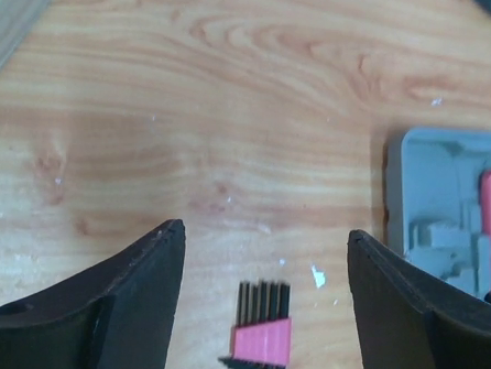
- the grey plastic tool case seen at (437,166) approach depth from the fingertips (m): 0.128
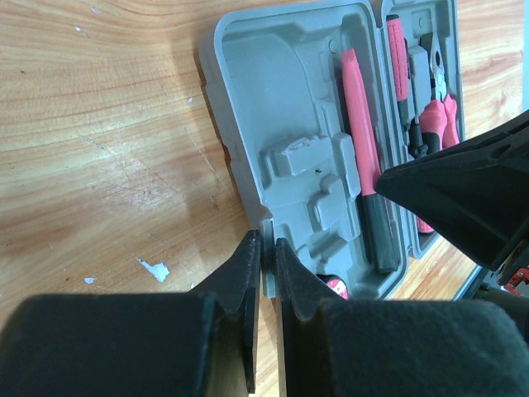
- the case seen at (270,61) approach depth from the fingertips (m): 0.085
